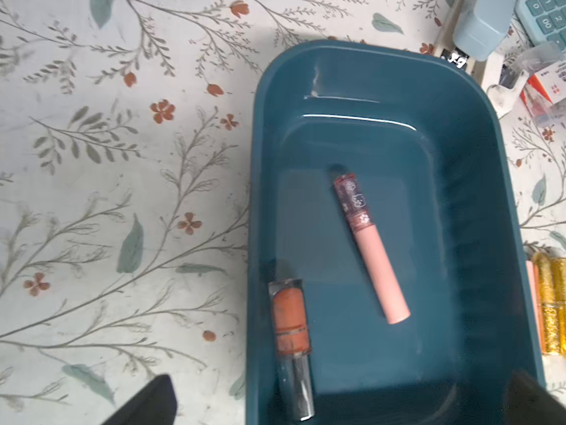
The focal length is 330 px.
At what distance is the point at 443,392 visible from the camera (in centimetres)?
22.3

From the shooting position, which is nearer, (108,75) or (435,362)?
(435,362)

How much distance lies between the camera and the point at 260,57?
0.271 metres

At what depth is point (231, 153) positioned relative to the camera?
251 mm

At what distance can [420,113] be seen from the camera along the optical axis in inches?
9.89

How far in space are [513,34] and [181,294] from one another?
0.387m

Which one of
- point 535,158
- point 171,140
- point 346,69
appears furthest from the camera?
point 535,158

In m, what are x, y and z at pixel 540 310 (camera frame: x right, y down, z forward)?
(0.202, 0.072, 0.235)

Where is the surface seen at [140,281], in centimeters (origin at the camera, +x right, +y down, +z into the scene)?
(-8.6, 4.0, 22.7)

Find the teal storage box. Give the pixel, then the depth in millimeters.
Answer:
[429,212], 251 millimeters

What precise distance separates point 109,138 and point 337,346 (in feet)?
0.662

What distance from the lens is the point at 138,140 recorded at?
247 millimetres

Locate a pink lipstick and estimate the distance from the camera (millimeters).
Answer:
[370, 247], 226 millimeters

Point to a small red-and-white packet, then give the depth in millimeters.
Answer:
(551, 84), 270 millimeters

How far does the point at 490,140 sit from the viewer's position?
8.15 inches

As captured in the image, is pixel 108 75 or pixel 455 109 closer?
pixel 455 109

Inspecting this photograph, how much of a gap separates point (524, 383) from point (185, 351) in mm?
189

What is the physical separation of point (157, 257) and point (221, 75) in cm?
13.4

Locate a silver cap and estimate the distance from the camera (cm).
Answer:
(291, 336), 20.4 cm

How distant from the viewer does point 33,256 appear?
0.225m

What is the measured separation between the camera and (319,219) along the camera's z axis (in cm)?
24.2
